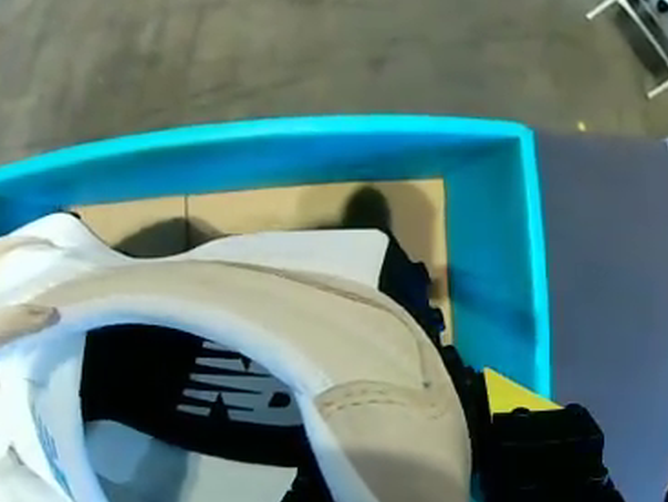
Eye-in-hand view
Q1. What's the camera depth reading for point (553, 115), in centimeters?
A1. 107.5 centimetres

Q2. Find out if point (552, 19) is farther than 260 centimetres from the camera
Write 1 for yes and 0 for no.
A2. 0

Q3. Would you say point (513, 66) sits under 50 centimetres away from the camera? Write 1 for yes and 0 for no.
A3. 0

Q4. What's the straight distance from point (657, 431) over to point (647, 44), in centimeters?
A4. 167.3 centimetres

